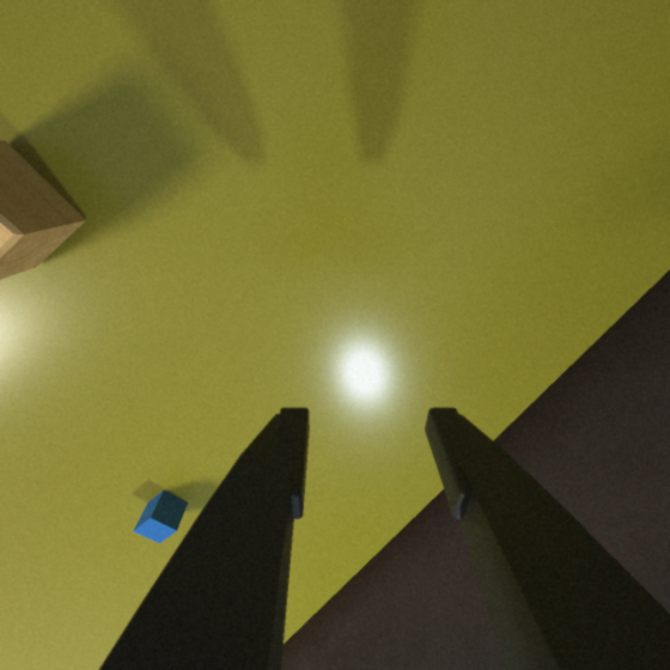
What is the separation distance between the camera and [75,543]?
221 mm

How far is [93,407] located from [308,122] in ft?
0.561

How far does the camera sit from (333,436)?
182 mm

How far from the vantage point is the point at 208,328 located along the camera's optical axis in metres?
0.148

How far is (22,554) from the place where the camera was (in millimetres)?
224

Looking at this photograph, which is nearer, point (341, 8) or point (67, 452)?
point (341, 8)

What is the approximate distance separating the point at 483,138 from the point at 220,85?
0.094 meters

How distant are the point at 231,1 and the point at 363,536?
28.5 centimetres

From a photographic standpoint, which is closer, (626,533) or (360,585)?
(626,533)

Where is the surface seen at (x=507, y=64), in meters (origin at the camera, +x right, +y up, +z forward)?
(0.058, 0.090, 0.106)

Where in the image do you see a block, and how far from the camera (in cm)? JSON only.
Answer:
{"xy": [160, 517], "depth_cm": 18.7}

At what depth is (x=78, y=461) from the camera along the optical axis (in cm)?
18.4

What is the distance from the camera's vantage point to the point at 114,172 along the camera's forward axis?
4.59 inches

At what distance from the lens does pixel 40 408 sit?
0.543 ft

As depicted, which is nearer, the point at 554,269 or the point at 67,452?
the point at 554,269

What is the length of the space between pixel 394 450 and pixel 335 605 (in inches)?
28.68

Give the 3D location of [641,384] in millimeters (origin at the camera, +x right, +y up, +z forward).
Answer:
(346, -56, 359)

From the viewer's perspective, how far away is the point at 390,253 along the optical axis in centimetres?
13.4
